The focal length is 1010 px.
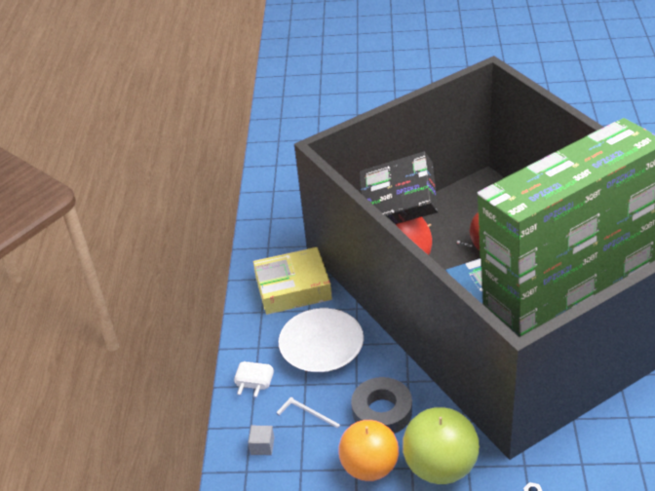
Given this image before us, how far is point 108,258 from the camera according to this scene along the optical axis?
8.517ft

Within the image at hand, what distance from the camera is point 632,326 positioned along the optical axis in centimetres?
102.6

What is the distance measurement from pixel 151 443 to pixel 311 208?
109.5 cm

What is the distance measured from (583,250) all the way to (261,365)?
1.230ft

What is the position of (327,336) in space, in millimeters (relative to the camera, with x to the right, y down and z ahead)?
(1, 107, 1182)

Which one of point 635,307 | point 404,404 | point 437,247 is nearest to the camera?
point 635,307

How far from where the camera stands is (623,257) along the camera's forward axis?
108.5 cm

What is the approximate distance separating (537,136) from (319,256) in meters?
0.312

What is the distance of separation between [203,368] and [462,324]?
1372 mm

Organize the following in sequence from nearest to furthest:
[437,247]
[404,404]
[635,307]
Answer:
[635,307] → [404,404] → [437,247]

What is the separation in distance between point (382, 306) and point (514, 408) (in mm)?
231

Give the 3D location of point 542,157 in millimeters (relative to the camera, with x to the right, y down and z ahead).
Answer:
(271, -111, 1276)

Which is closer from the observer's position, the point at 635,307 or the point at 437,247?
the point at 635,307

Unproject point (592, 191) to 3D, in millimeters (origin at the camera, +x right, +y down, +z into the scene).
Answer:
(260, -53, 997)

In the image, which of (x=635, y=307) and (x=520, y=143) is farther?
(x=520, y=143)

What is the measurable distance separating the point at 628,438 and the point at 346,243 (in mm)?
375

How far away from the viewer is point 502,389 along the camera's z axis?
98.8 centimetres

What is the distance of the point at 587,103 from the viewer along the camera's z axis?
148.8 cm

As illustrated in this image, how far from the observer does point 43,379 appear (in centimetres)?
230.8

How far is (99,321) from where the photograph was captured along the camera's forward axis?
229.2cm

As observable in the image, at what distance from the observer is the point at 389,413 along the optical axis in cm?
107.4

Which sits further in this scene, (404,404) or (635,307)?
(404,404)

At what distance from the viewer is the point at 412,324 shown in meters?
1.110
